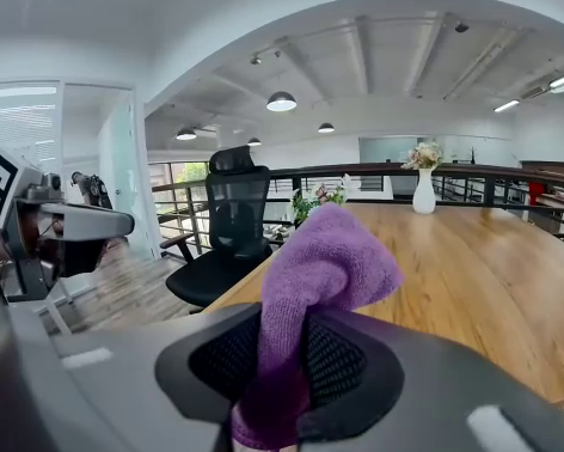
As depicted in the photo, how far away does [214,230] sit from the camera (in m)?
1.245

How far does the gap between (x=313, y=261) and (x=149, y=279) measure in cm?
234.8

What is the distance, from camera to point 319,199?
0.405 metres

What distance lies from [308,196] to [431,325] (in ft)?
1.105

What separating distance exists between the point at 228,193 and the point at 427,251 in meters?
1.108

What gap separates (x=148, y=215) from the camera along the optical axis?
2.147m

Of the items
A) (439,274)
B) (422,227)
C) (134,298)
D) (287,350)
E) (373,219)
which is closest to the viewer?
(287,350)

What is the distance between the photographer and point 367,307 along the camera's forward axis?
266 mm

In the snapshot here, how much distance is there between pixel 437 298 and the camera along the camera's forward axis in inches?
9.71

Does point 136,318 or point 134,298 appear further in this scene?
point 134,298

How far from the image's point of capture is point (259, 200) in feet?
3.605

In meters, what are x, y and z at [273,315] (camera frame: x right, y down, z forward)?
(-0.005, 0.048, 0.092)

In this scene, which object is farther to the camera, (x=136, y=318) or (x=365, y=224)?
(x=136, y=318)

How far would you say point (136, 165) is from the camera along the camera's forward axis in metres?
1.901

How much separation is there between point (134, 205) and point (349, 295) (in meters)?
3.027

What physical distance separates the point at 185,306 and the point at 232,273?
0.762 m

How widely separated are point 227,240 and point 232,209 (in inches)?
8.58

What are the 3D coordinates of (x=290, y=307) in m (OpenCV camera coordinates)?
(0.005, 0.044, 0.092)

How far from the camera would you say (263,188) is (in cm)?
108.3

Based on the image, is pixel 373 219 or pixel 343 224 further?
pixel 373 219

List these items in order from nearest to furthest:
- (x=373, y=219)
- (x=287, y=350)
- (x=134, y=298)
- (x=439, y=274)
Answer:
(x=287, y=350), (x=439, y=274), (x=373, y=219), (x=134, y=298)

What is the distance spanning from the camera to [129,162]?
1.958 m

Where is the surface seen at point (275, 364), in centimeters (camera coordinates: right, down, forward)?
(-0.4, 8.2, 9.4)
